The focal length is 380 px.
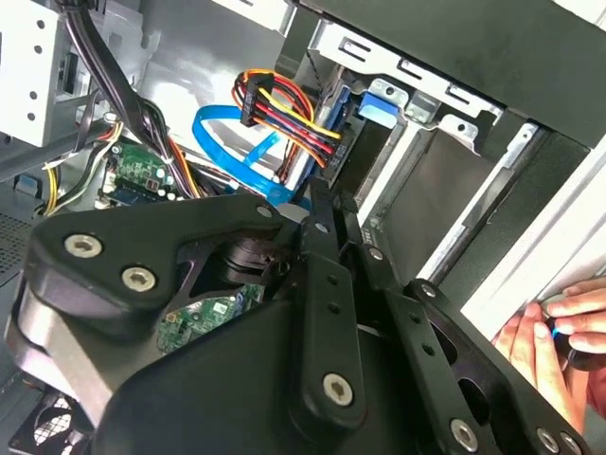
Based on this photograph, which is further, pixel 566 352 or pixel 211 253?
pixel 566 352

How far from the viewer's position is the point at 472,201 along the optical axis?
0.17 metres

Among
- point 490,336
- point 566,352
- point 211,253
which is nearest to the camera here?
point 211,253

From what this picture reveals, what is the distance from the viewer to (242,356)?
0.223 feet

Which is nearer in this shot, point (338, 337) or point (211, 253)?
point (338, 337)

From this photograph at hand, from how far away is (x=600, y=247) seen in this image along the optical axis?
0.36 m

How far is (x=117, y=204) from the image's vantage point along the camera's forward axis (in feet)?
1.12

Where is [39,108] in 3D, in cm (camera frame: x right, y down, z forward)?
(-11.8, -5.3, 16.7)

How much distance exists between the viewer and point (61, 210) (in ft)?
1.19

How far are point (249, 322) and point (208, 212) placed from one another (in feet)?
0.11

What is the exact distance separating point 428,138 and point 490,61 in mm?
179

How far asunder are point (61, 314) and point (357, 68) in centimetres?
13.0

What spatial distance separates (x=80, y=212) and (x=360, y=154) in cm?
13.0

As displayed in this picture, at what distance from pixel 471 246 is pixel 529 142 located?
0.166ft

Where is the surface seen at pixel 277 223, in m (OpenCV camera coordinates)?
(-0.007, -0.001, 0.111)

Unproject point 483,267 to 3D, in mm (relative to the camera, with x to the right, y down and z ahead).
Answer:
(86, 20, 177)

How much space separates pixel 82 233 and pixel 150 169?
282 mm

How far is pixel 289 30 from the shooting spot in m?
0.14

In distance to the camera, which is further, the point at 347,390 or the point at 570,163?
the point at 570,163

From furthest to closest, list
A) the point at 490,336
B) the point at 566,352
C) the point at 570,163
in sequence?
the point at 490,336 > the point at 566,352 > the point at 570,163

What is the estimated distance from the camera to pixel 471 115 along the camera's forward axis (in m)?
0.15

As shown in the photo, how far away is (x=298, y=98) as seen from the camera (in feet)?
0.71

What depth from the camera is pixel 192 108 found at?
324mm
